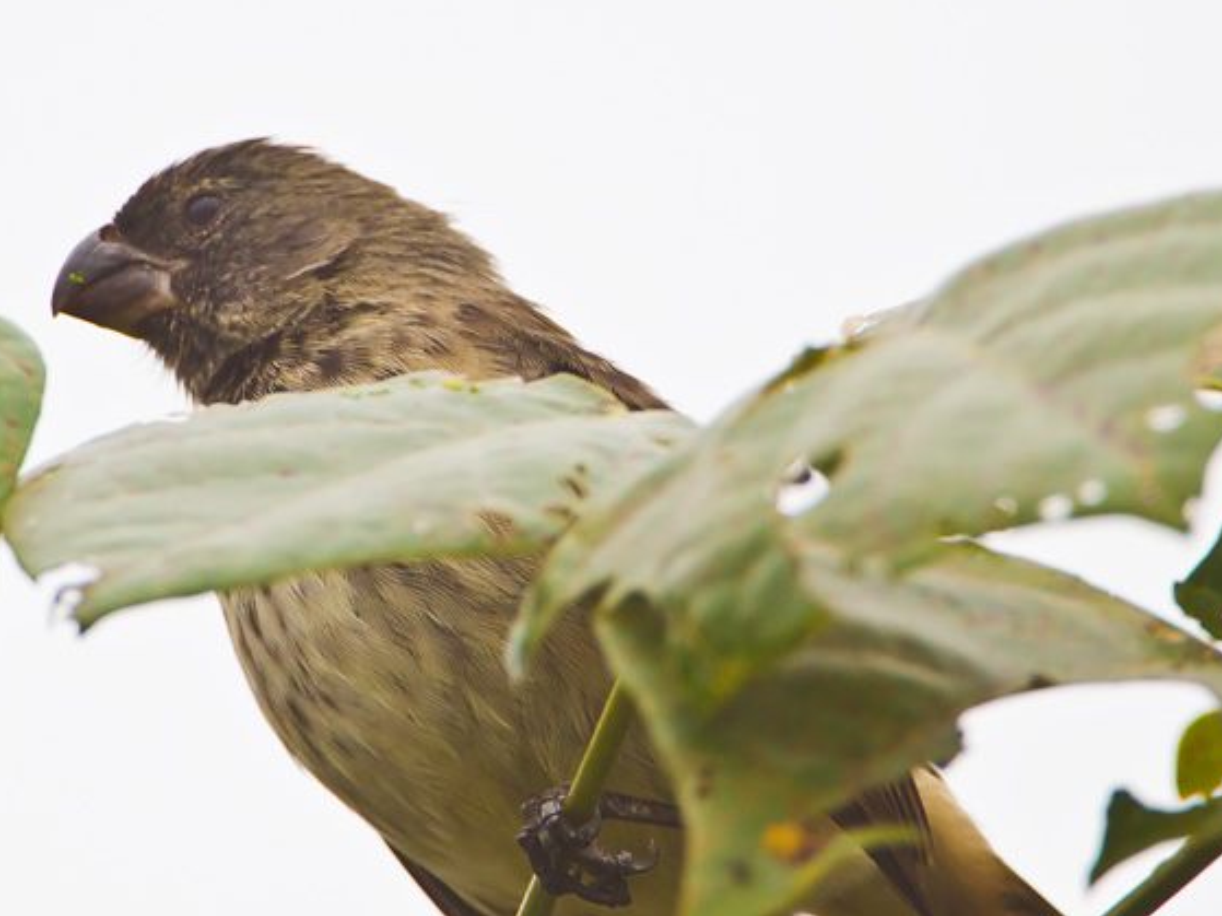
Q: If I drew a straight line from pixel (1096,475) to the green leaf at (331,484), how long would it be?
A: The estimated distance from the green leaf at (331,484) to pixel (1096,475) is 3.1 inches.
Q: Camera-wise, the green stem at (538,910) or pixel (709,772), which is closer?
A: Weighing the green stem at (538,910) against pixel (709,772) for camera distance, the nearer is pixel (709,772).
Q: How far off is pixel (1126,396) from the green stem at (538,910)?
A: A straight line from the green stem at (538,910) to pixel (1126,396) would be 3.9 inches long.
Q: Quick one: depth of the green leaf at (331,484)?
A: From the viewpoint of this photo, the green leaf at (331,484) is 12.7 inches away.
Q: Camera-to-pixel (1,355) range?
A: The depth of pixel (1,355) is 13.8 inches.
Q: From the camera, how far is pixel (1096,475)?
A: Judging by eye, pixel (1096,475) is 10.9 inches from the camera.
